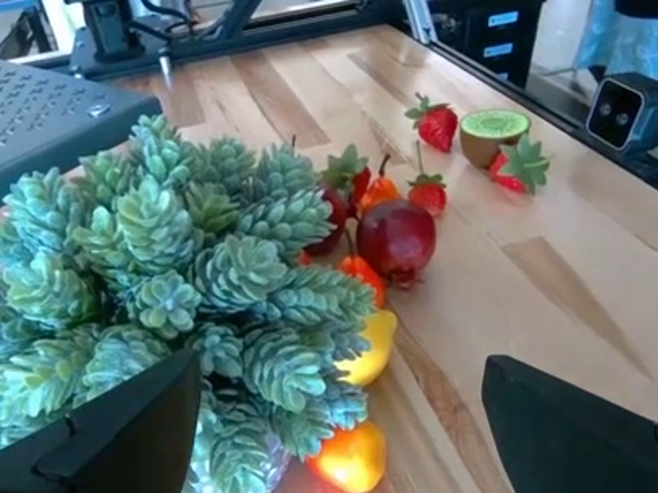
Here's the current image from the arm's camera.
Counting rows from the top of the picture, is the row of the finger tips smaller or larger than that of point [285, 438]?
smaller

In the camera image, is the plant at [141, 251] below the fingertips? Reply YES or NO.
NO

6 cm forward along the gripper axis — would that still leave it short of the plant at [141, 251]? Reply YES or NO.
NO

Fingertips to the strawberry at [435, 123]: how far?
38.6 cm

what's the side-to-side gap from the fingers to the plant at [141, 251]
5.3 cm left

